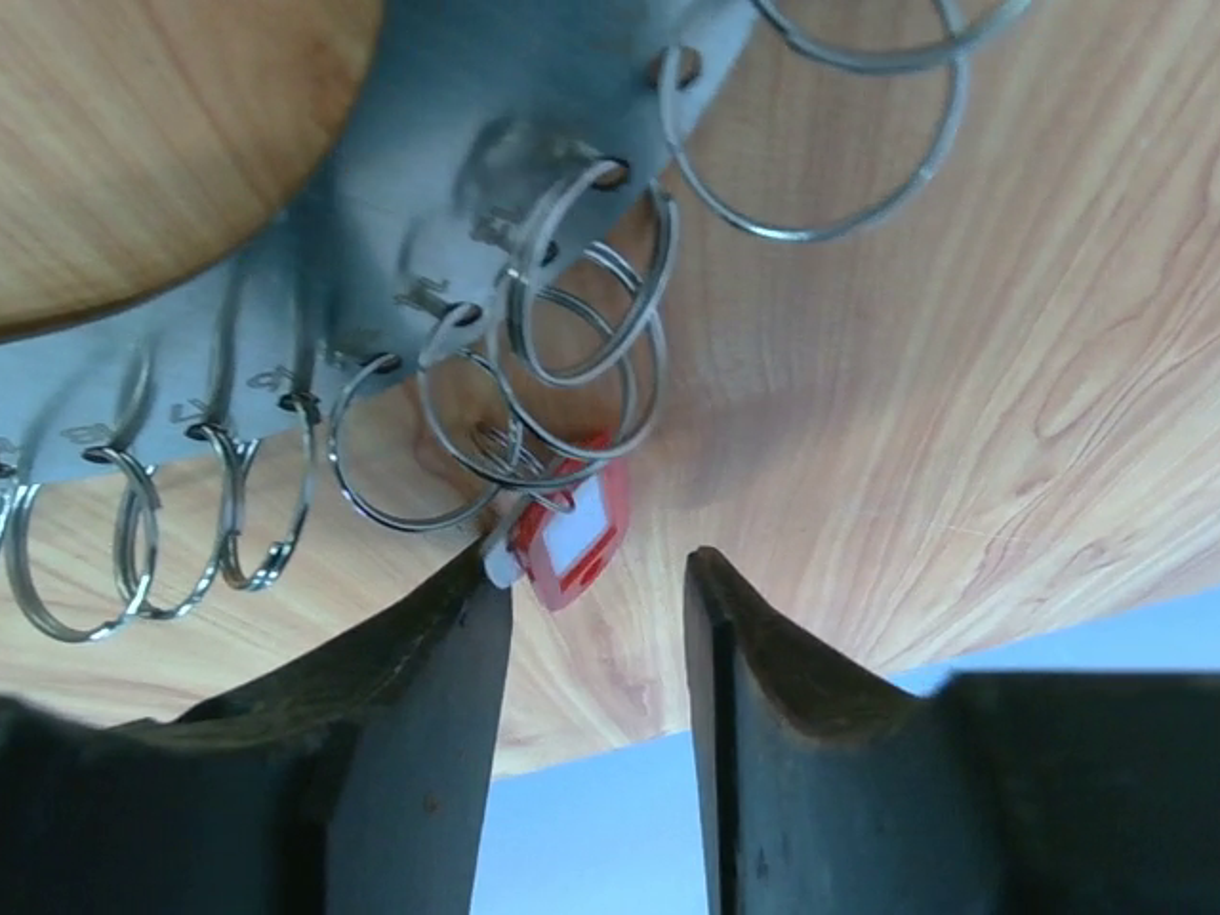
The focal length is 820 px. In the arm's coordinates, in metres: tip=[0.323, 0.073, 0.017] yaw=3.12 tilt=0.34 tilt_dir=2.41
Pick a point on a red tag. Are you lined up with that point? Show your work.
Red tag: pixel (565, 542)
Going straight down, the gripper lands at: (593, 551)
Gap right in the picture ≈ -0.004 m
Gap up in the picture ≈ 0.018 m
Picture right, in the arm's axes = (cos(yaw), sin(yaw)) = (cos(3.12), sin(3.12)) = (-1.000, 0.022)
Picture up, in the arm's axes = (-sin(yaw), cos(yaw)) = (-0.022, -1.000)
Move = gap right × picture right + gap up × picture up = -0.004 × (-1.000, 0.022) + 0.018 × (-0.022, -1.000) = (0.004, -0.018) m
Target = tip + move = (0.323, 0.073) + (0.004, -0.018) = (0.327, 0.055) m
Distance to move = √(0.004² + (-0.018)²) = 0.018 m
Lined up (within 0.02 m)? 0.018 < 0.02, so yes
